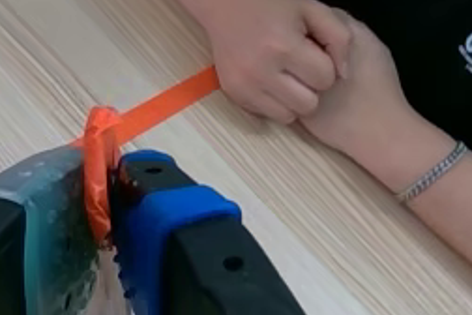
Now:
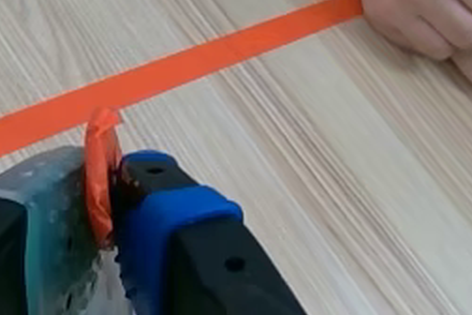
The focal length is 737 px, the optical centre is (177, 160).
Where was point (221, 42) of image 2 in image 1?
hidden
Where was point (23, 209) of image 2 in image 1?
on the gripper
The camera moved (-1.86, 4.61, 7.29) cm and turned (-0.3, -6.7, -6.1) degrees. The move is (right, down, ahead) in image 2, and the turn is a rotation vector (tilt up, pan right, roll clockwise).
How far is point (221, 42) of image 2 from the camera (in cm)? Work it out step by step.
Match in image 1: hidden, so can't triangulate
Depth ≈ 43.8 cm
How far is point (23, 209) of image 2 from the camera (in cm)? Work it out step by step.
Match in image 1: it moves with the camera, so can't triangulate
Depth ≈ 10.3 cm
